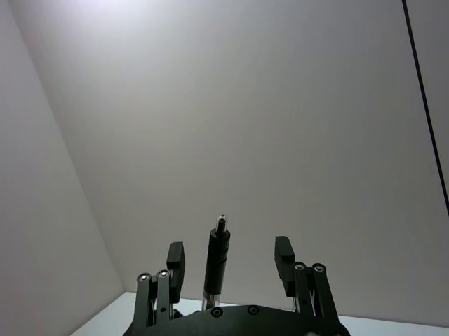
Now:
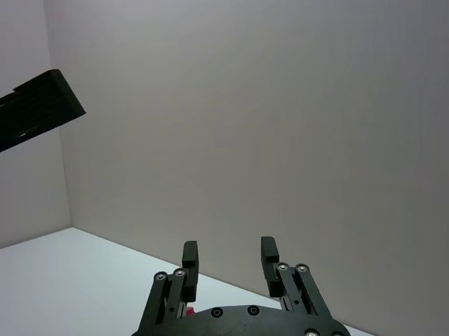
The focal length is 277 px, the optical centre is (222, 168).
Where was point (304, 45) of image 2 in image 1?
[285, 123]
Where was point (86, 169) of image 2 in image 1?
[127, 243]
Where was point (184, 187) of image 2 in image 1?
hidden
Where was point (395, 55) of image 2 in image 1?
[354, 123]
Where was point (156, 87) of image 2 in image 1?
[173, 169]
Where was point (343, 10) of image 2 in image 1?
[307, 97]
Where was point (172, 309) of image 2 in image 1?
on the gripper
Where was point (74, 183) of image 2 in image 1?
[117, 256]
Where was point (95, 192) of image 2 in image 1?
[140, 260]
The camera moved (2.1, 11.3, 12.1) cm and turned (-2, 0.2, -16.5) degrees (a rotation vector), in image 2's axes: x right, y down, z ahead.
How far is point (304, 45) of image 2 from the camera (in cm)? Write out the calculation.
Match in image 1: (285, 123)
Lens distortion: small
Without the rotation = (285, 123) rotated by (2, -0.2, 16.5) degrees = (296, 133)
Disparity in y = 133 - 45 = 88 px
Pixels from centre = 133 - 168 = -35 px
Depth = (focal length * move down - pixels from centre * move ahead) / disparity = (277 * 11.3 - (-35) * 12.1) / 88 = (3130.1 - (-423.5)) / 88 = 3553.6 / 88 = 40.4 cm
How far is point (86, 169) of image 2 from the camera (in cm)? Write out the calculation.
Match in image 1: (127, 243)
Lens distortion: small
Without the rotation = (127, 243) rotated by (2, -0.2, 16.5) degrees = (111, 203)
Disparity in y = 203 - 169 = 34 px
Pixels from centre = 203 - 168 = 35 px
Depth = (focal length * move down - pixels from centre * move ahead) / disparity = (277 * 11.3 - 35 * 12.1) / 34 = (3130.1 - 423.5) / 34 = 2706.6 / 34 = 79.6 cm
